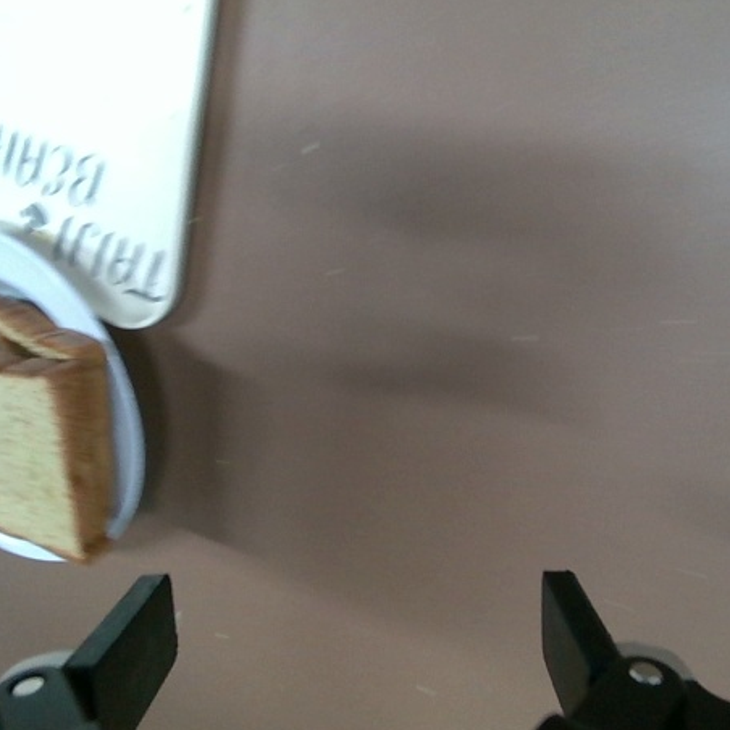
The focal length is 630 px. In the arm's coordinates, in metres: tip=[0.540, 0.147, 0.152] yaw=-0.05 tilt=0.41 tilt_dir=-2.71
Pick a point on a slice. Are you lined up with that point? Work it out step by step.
Slice: at (0, 425)
Going straight down, the gripper lands at: (490, 389)
Error right in the image ~ -0.243 m
Error up in the image ~ -0.025 m
Image right, in the arm's axes = (cos(yaw), sin(yaw)) = (cos(-0.05), sin(-0.05)) = (0.999, -0.050)
Image up, in the arm's axes = (-sin(yaw), cos(yaw)) = (0.050, 0.999)
Move = error right * image right + error up * image up = -0.243 * (0.999, -0.050) + (-0.025) * (0.050, 0.999) = (-0.244, -0.013) m
Target = tip + move = (0.540, 0.147) + (-0.244, -0.013) = (0.296, 0.134) m
Distance to move = sqrt((-0.244)**2 + (-0.013)**2) = 0.244 m
Lined up (within 0.02 m)? 0.244 >= 0.02, so no
